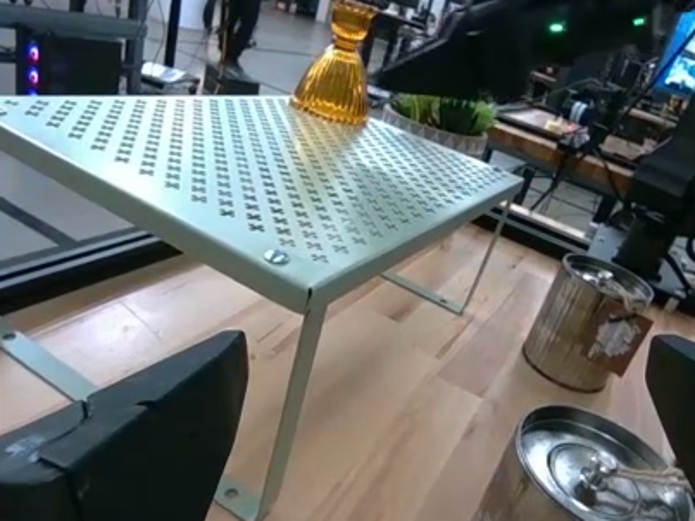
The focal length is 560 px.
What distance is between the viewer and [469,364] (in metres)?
0.44

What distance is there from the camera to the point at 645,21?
0.40 m

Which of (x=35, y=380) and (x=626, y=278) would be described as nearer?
(x=35, y=380)

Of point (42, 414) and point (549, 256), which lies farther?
point (549, 256)

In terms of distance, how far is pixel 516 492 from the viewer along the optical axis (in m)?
0.22

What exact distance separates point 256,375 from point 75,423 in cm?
30.2

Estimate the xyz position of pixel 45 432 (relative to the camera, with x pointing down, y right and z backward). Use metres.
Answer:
(0.021, -0.036, -0.070)

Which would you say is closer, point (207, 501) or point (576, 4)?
point (207, 501)

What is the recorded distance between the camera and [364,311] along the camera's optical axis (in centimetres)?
47.5

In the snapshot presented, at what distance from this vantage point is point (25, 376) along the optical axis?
1.052ft

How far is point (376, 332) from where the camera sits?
1.478ft

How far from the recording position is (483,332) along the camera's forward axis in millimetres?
492

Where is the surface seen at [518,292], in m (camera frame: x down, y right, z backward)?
(0.035, 0.186, -0.593)

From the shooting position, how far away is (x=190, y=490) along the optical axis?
8.7 cm

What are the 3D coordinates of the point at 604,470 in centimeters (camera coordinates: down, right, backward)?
(8.8, 10.7, -22.1)

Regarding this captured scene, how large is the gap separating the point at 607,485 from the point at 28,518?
0.723 ft

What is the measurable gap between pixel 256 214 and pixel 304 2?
4011 millimetres

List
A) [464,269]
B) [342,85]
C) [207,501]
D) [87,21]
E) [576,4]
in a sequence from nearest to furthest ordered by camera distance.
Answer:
[207,501] → [576,4] → [342,85] → [464,269] → [87,21]

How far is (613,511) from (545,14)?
332 mm

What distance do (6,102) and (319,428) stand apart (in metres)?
0.24

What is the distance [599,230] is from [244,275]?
0.71 m

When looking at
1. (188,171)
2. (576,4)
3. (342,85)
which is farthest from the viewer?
(342,85)

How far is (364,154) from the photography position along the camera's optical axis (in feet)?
1.31
